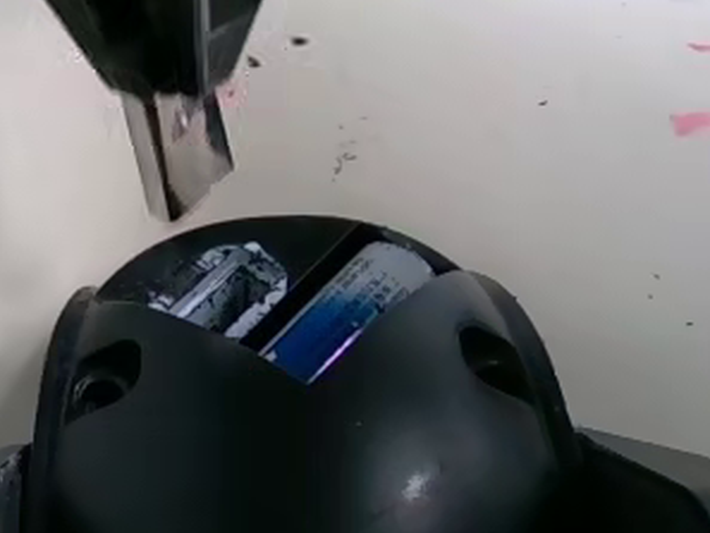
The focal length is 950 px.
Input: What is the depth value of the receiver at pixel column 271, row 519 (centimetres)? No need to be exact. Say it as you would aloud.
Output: Eight centimetres.
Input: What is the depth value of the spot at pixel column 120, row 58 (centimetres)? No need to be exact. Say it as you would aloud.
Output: Nine centimetres.
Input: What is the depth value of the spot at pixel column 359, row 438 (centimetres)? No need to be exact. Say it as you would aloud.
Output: Nine centimetres.
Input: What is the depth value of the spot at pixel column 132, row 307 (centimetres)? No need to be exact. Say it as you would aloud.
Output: Ten centimetres.
